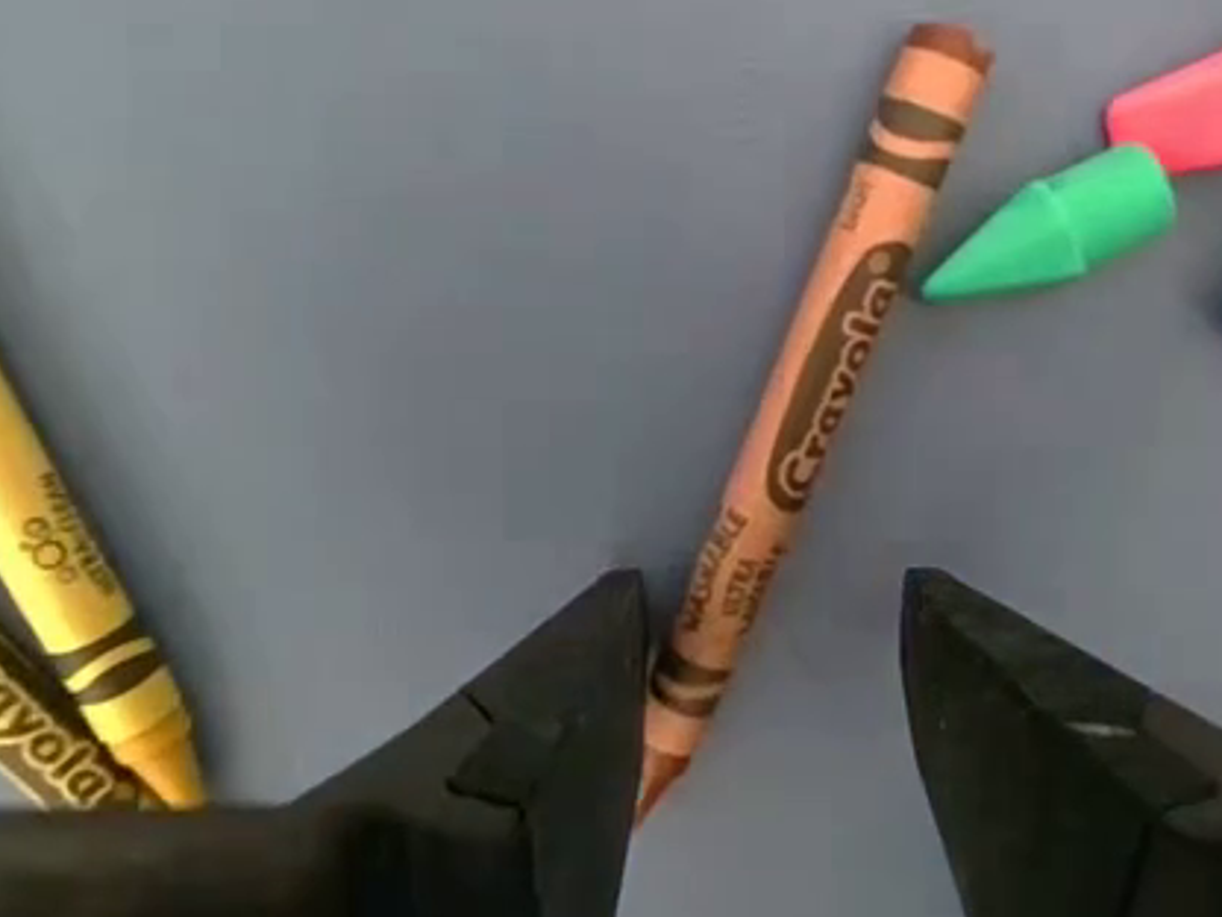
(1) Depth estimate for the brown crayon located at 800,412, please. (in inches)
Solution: Approximately 3.8 in.
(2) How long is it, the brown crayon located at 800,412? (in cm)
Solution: Looks like 8.9 cm.
